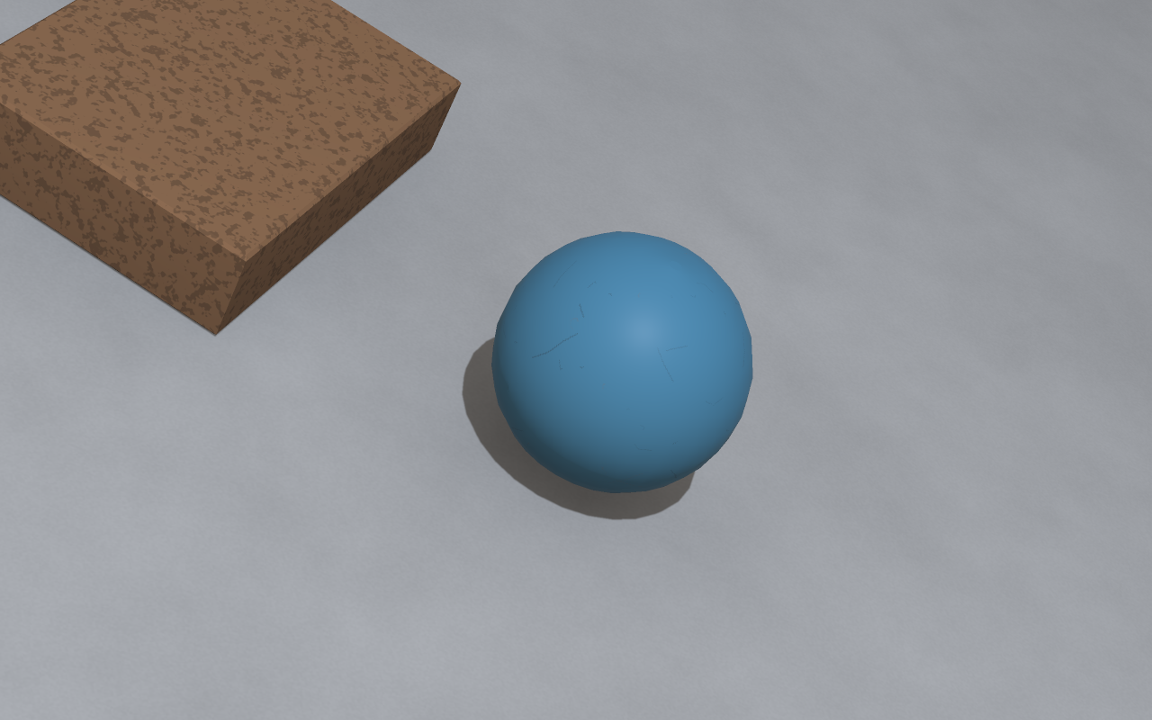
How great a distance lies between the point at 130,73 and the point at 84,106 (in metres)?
0.020

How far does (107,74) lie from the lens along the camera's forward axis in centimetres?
53.5

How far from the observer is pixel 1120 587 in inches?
22.98

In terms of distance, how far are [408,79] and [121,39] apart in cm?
7.2

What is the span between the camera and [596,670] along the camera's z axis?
49.0cm

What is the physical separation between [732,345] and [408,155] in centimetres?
11.8

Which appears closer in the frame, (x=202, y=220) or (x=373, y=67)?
(x=202, y=220)

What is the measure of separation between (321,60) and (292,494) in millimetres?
128

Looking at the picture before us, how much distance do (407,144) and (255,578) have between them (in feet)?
0.473

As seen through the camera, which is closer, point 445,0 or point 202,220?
point 202,220

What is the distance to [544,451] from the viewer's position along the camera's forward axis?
0.509m

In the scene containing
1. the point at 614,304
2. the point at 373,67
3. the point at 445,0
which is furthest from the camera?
the point at 445,0

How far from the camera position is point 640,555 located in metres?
0.522

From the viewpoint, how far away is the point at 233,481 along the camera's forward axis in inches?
19.23

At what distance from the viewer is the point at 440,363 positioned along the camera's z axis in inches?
21.40

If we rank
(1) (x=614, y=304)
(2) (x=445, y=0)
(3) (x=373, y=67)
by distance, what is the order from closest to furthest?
(1) (x=614, y=304)
(3) (x=373, y=67)
(2) (x=445, y=0)

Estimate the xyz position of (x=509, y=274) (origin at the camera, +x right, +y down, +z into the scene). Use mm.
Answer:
(-16, -21, 579)

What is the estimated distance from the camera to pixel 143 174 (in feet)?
1.684

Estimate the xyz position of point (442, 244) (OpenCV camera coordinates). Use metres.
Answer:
(-0.032, -0.028, 0.578)

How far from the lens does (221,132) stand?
0.536 m

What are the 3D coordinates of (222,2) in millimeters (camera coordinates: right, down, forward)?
(-85, -86, 575)

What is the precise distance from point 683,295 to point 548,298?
28mm

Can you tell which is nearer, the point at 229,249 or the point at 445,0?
the point at 229,249
